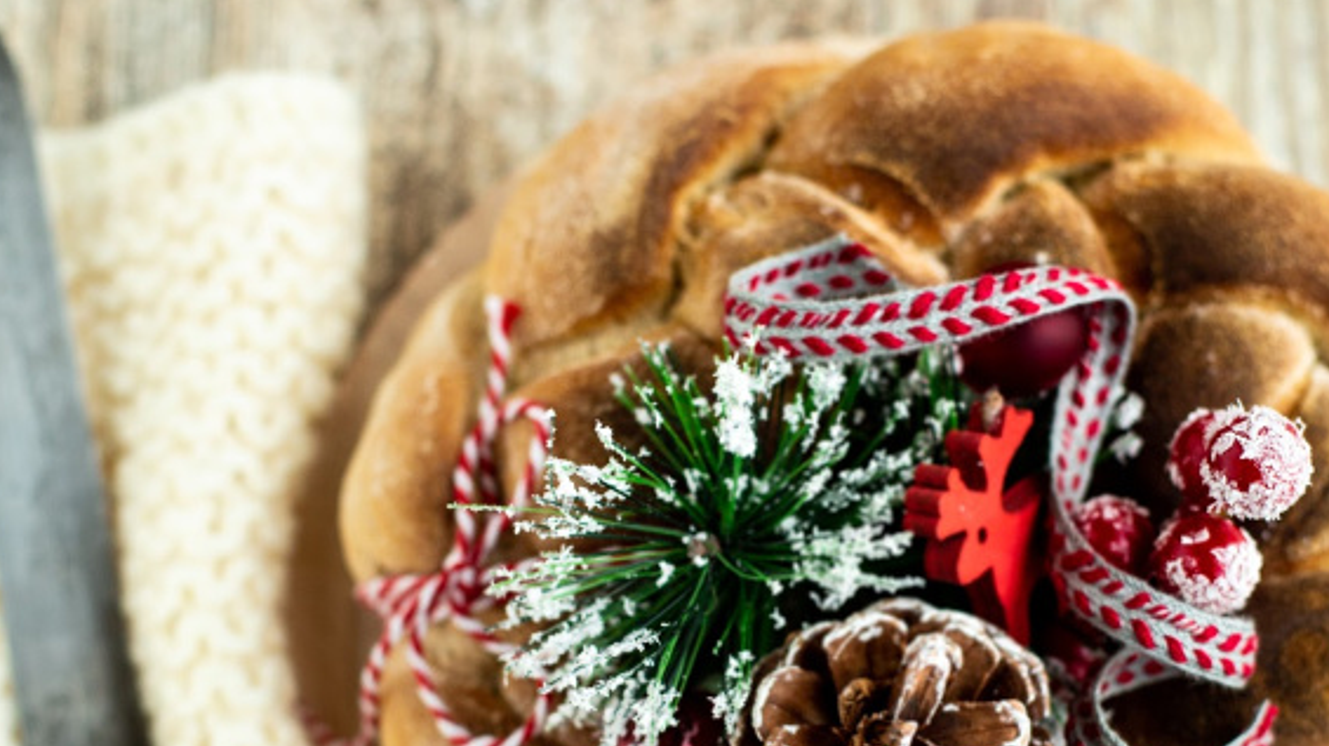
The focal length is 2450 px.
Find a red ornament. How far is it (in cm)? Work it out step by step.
Position in the image: (979, 514)
Opposite edges: (974, 405), (1014, 641)
Size in pixels = √((1014 − 974)² + (641 − 405)²) = 239 px
Actual size ≈ 3.6 cm
Distance = focal length × actual size / size in pixels = 2450 × 3.6 / 239 = 36.9 cm
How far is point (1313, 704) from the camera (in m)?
0.377
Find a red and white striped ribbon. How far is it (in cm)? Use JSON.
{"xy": [1085, 580], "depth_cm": 36.9}
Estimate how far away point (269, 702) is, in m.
0.447
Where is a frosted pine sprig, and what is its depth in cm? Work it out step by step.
Position in the image: (718, 528)
Opposite edges: (530, 671), (946, 356)
Size in pixels = √((946 − 530)² + (671 − 356)²) = 522 px
Actual size ≈ 7.9 cm
Distance = focal length × actual size / size in pixels = 2450 × 7.9 / 522 = 37.1 cm
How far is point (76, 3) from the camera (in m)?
0.511
